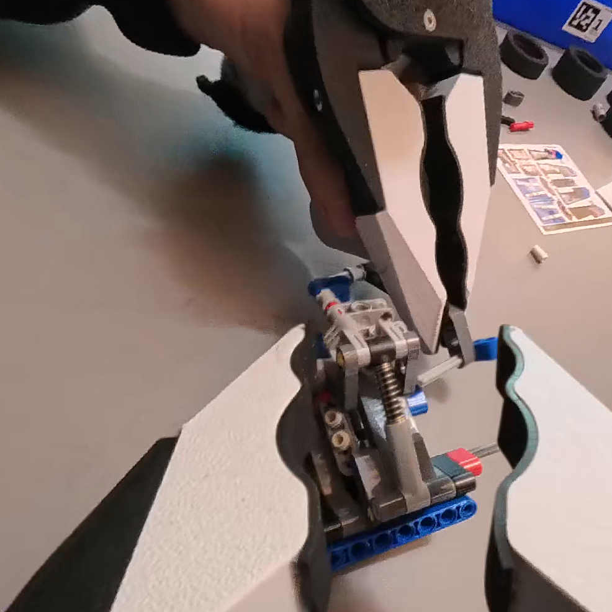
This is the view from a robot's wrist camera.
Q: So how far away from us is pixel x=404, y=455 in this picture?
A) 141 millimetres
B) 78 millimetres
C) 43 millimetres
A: A
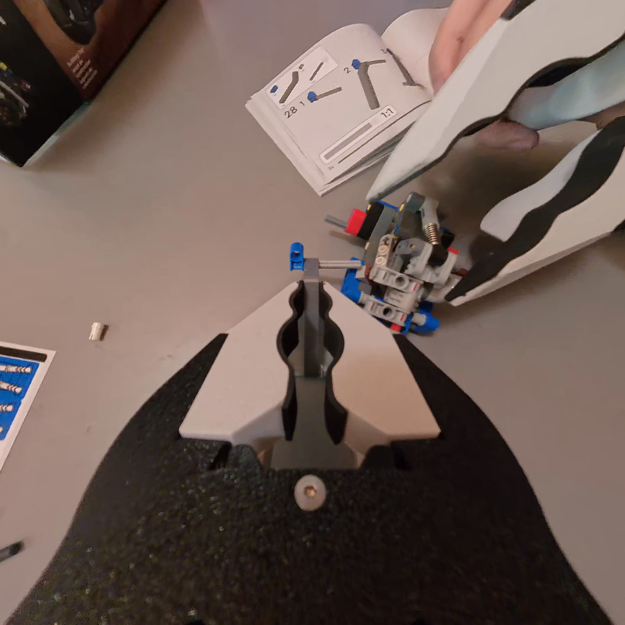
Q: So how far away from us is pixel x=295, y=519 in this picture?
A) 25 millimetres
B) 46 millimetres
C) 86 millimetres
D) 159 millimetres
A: B
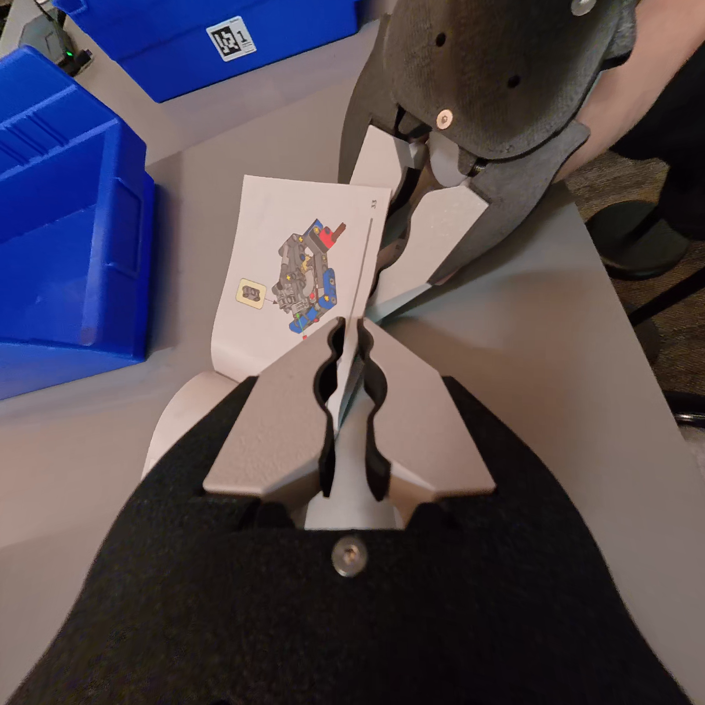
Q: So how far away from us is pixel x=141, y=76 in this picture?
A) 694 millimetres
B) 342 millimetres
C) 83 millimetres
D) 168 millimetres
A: B
